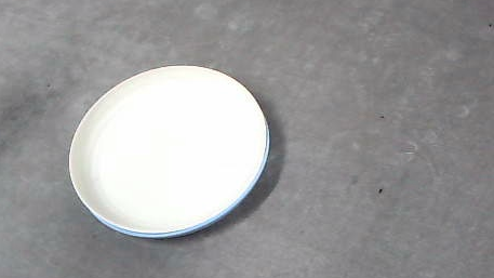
Planning a pinch grasp: is the white plate narrower than the 8 cm finger gap?
Answer: No
